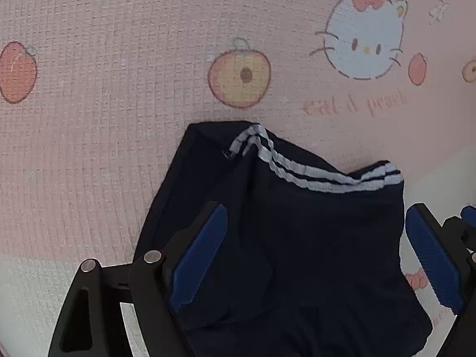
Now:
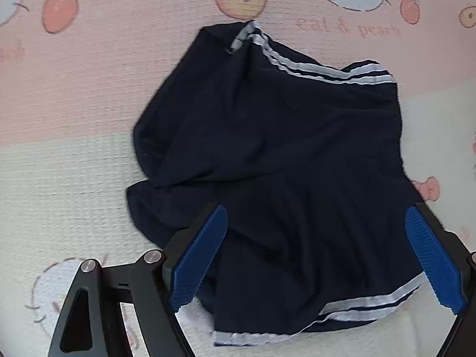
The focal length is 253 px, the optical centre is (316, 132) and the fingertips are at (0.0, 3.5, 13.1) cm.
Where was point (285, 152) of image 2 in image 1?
[296, 279]
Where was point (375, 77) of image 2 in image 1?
[384, 180]
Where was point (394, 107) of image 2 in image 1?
[398, 208]
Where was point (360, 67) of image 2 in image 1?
[371, 172]
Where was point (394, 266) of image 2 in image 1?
out of view
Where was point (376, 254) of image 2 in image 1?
[373, 350]
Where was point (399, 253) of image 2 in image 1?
[391, 346]
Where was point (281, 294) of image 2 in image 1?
out of view
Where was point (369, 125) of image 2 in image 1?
[375, 238]
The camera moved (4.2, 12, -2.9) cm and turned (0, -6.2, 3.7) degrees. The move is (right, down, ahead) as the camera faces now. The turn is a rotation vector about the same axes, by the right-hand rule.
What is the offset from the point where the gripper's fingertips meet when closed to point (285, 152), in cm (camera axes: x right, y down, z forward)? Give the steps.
In image 1: (296, 279)
Lens distortion: too large to triangulate
Depth ≈ 23.8 cm
Right of the camera = (x − centre x) × depth ÷ focal length = (285 − 316) × 23.8 ÷ 253 = -2.9 cm
Down from the camera = (y − centre y) × depth ÷ focal length = (152 − 132) × 23.8 ÷ 253 = 1.9 cm
From the fingertips = (right, down, depth) − fingertips = (-2.9, 1.9, 23.8) − (0.0, 3.5, 13.1) = (-2.9, -1.6, 10.7) cm
Would the fingertips close on that exact spot? no
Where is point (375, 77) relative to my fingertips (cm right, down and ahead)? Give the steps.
In image 1: (384, 180)
Lens distortion: small
Corrected for the turn = (384, 180) rotated by (0, 6.2, -3.7) degrees = (417, 176)
Shift in y = 176 − 77 = 99 px
Pixels from centre = 176 − 132 = 44 px
Depth = (focal length × move down − pixels from centre × move ahead) ÷ shift = (253 × 12 − 44 × (-2.9)) ÷ 99 = (3036 − (-127.6)) ÷ 99 = 3163.6 ÷ 99 = 32.0 cm
Right of the camera ≈ 7.7 cm
Down from the camera ≈ -7.1 cm
From the fingertips = (right, down, depth) − fingertips = (7.7, -7.1, 32.0) − (0.0, 3.5, 13.1) = (7.7, -10.6, 18.9) cm
Would the fingertips close on that exact spot? no
